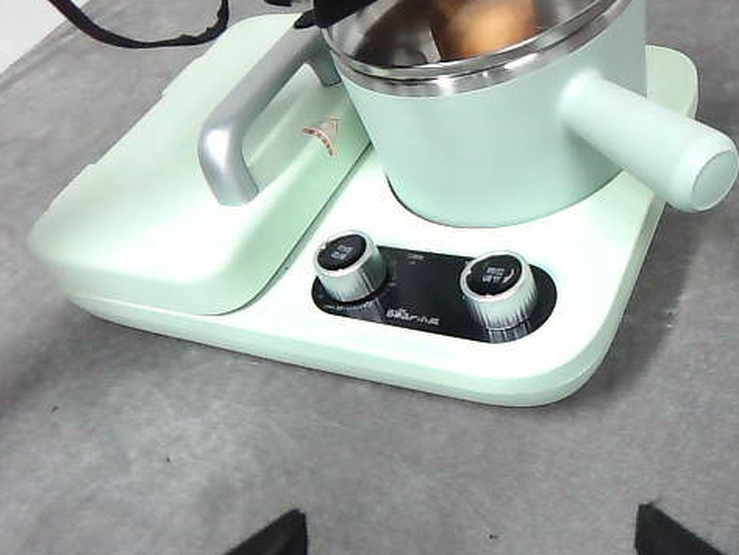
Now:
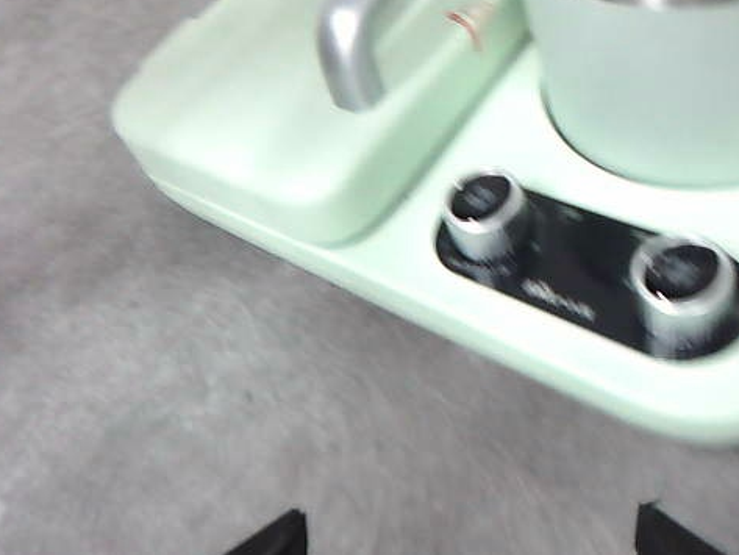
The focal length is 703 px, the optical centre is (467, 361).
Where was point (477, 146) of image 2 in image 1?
[338, 221]
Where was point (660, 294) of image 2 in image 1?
[484, 294]
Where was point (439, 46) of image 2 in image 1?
[299, 152]
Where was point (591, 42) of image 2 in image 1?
[402, 127]
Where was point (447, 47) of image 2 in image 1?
[306, 153]
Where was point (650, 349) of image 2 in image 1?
[486, 338]
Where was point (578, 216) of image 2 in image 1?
[421, 257]
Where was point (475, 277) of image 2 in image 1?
[347, 314]
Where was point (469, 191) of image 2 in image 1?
[333, 249]
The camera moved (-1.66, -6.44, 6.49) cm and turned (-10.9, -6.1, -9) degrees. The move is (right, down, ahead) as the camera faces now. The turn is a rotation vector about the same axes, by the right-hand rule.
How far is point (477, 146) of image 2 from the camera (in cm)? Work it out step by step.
In image 1: (338, 221)
Lens distortion: small
With the camera's turn undone = (338, 221) rotated by (10.9, 6.1, 9) degrees = (444, 64)
Disparity in y = 64 − 146 = -82 px
Pixels from centre = 64 − 361 = -297 px
Depth = (focal length × move down − pixels from centre × move ahead) / disparity = (703 × (-6.44) − (-297) × 6.49) / (-82) = (-4527.32 − (-1927.53)) / (-82) = -2599.79 / (-82) = 31.7 cm
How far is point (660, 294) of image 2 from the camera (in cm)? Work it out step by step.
In image 1: (484, 294)
Lens distortion: small
With the camera's turn undone = (484, 294) rotated by (10.9, 6.1, 9) degrees = (583, 164)
Disparity in y = 164 − 294 = -130 px
Pixels from centre = 164 − 361 = -197 px
Depth = (focal length × move down − pixels from centre × move ahead) / disparity = (703 × (-6.44) − (-197) × 6.49) / (-130) = (-4527.32 − (-1278.53)) / (-130) = -3248.79 / (-130) = 25.0 cm
